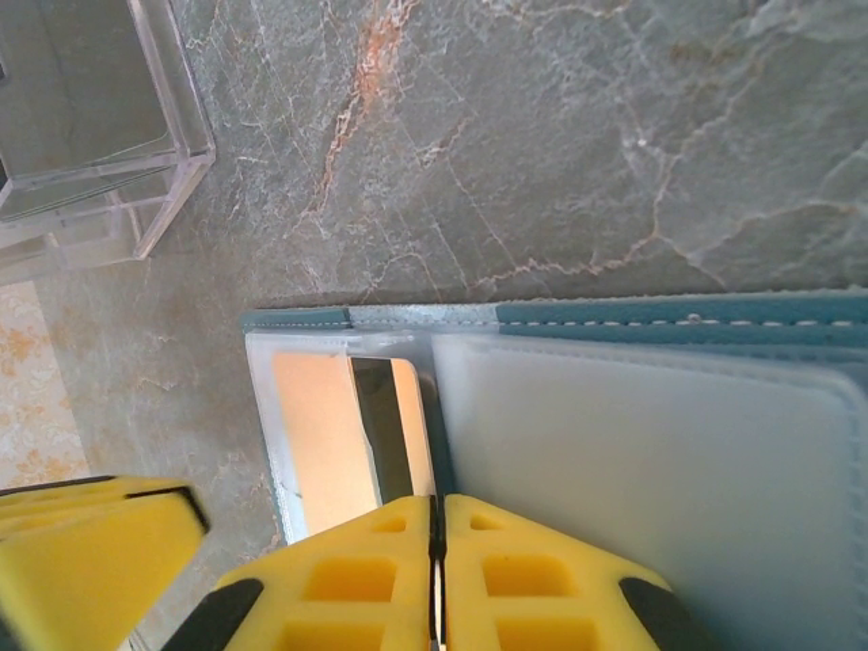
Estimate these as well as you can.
Query: Once the image is turned upside down by a half-turn rotation, is the brown card at 326,434 on the left or right of the white page at 651,461?
Result: right
Query: Which wording, closer to or farther from, turns 'the brown card at 326,434 is ___ the lens than the white page at 651,461' into a correct statement?
Result: farther from
Query: Which side of the photo is the white page at 651,461 not on, left or right?
Result: left
Query: If the true camera distance of the white page at 651,461 were mistakenly recorded as the distance of the brown card at 326,434, would the recorded value for the brown card at 326,434 be too high or too low?
Result: too low
